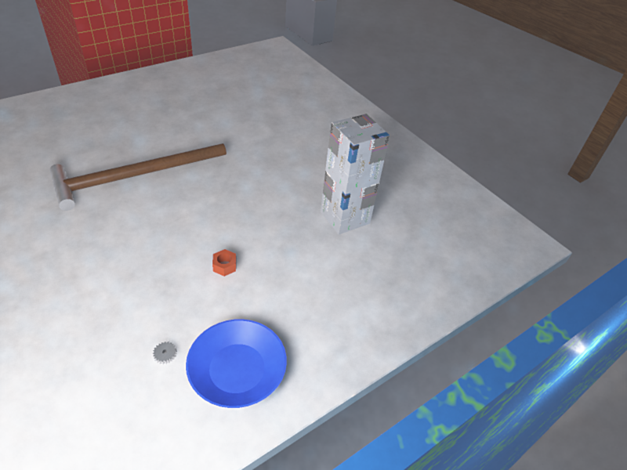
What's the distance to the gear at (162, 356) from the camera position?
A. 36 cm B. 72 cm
B
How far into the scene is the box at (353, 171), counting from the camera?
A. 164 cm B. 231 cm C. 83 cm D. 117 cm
C
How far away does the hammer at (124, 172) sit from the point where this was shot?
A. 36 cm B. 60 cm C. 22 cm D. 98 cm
D
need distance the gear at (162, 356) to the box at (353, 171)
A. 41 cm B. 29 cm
A
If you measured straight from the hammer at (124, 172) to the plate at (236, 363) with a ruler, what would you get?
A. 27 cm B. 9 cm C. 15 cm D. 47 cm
D
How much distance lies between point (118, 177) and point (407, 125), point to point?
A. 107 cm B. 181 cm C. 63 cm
B
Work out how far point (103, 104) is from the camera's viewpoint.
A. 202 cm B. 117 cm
B
